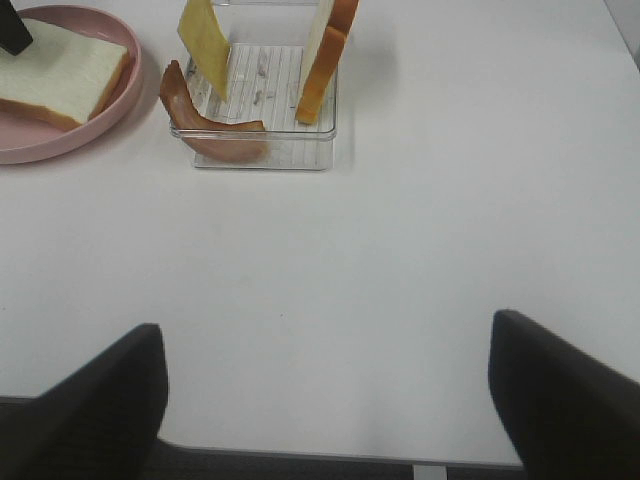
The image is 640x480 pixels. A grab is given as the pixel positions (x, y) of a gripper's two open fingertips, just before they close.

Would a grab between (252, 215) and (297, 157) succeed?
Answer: No

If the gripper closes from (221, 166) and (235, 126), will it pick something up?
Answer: Yes

